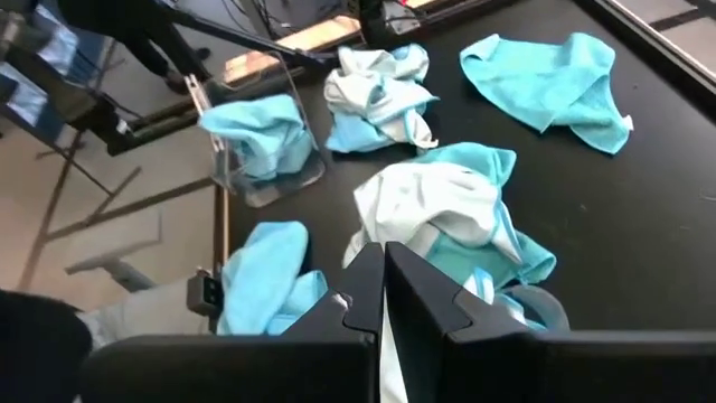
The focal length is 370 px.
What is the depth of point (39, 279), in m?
1.929
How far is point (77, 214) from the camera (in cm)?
213.5
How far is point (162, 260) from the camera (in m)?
1.727
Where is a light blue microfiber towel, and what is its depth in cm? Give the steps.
Pixel: (543, 80)
Opposite edges: (461, 52), (612, 98)
Apparent size = sqrt((612 - 461)^2 + (98 - 52)^2) = 158 px
Real size: about 23.6 cm
Depth = focal length * real size / apparent size = 370 * 23.6 / 158 = 55.3 cm
